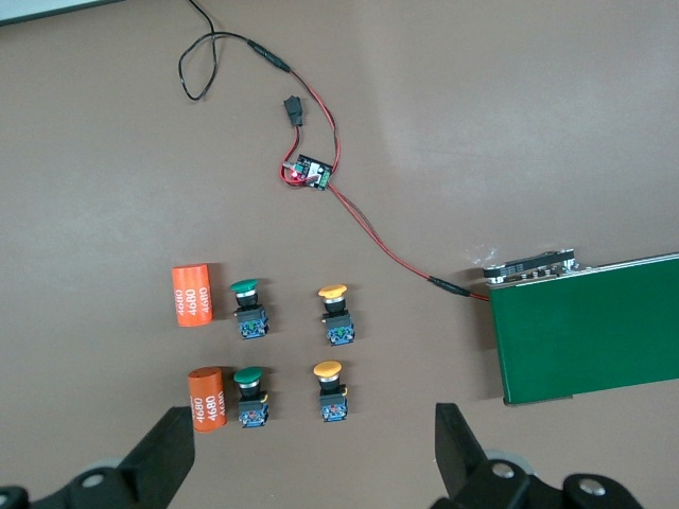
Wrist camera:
**Let me know whether the orange cylinder near (206, 386) exceeds 0.093 m in width. Answer yes or no.**
No.

**How much does the orange cylinder near (206, 386) measure along its longest side? Give it in m.**
About 0.086 m.

**Quick one: depth of the yellow-orange cap near (331, 292)? Give it in m.**
About 0.551 m.

